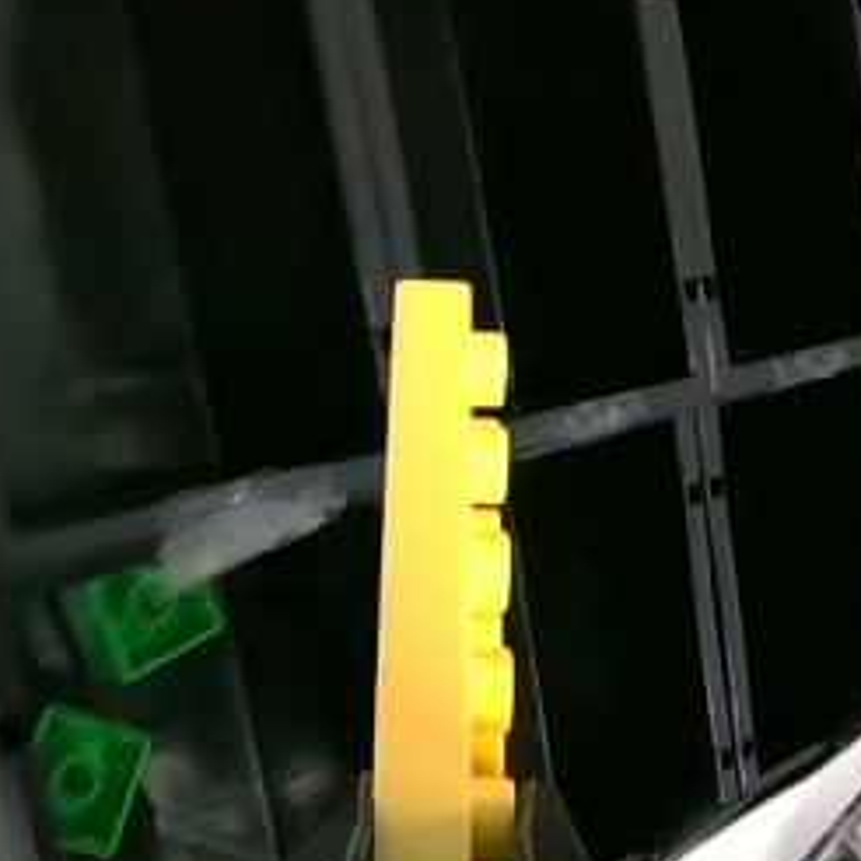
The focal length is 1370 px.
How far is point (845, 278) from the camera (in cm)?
50.2
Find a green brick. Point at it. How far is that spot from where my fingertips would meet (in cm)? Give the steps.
Where the fingertips would meet: at (455, 802), depth: about 14.9 cm
Green brick: at (131, 628), depth: about 35.9 cm
Ahead = object depth - fingertip depth = 35.9 - 14.9 = 21.0 cm
Right of the fingertips: about -9.3 cm
Down from the fingertips: about -2.0 cm
Distance = sqrt(ahead^2 + right^2 + down^2) = sqrt(21.0^2 + (-9.3)^2 + (-2.0)^2) = 23.1 cm
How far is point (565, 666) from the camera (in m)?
0.490
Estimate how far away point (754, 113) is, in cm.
50.3
